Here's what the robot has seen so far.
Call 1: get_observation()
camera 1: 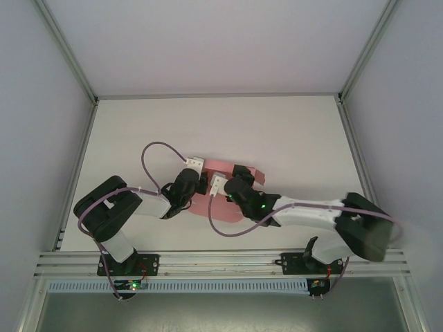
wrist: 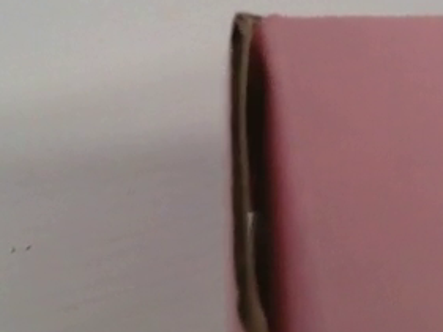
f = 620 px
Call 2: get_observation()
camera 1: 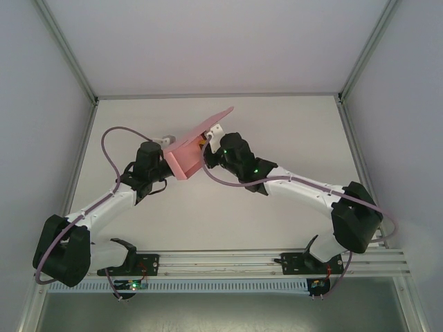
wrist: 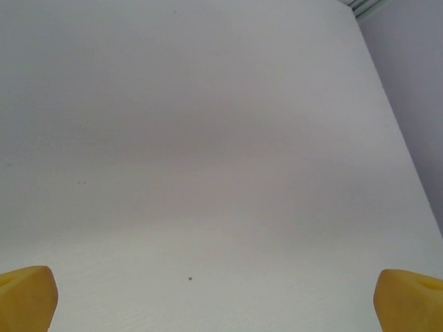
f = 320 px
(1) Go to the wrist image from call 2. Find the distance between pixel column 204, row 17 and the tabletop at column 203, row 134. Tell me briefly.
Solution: 16 centimeters
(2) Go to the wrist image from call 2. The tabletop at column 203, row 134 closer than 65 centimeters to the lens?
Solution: Yes.
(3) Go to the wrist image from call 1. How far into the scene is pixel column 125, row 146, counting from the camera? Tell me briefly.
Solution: About 18 centimeters from the camera.
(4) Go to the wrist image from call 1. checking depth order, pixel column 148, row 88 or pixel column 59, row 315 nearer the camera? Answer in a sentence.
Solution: Pixel column 59, row 315 is nearer the lens.
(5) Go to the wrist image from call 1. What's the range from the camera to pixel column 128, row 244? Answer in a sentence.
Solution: The depth is 16 centimeters.
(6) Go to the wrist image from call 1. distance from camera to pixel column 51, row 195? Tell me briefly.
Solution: Roughly 17 centimeters.
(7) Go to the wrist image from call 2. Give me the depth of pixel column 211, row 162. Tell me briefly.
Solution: 30 centimeters, roughly.
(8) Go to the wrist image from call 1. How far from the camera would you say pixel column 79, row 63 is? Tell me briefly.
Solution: Maybe 19 centimeters.
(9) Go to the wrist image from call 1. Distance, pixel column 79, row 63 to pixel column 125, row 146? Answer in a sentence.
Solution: The distance is about 4 centimeters.
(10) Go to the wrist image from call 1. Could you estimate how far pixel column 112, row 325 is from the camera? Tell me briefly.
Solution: Roughly 15 centimeters.
